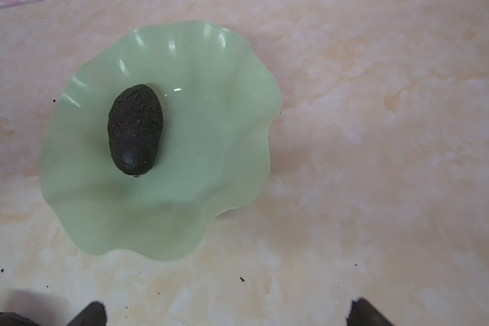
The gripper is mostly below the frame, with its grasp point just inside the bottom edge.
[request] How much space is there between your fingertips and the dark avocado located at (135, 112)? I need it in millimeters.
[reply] 218 mm.
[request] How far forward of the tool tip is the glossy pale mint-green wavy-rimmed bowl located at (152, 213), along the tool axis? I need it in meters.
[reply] 0.155 m.
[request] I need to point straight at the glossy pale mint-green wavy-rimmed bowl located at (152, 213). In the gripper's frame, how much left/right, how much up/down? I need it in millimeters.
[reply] 68 mm to the left and 79 mm down.
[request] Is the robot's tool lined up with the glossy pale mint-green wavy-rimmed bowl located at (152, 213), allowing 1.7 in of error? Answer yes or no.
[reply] No.
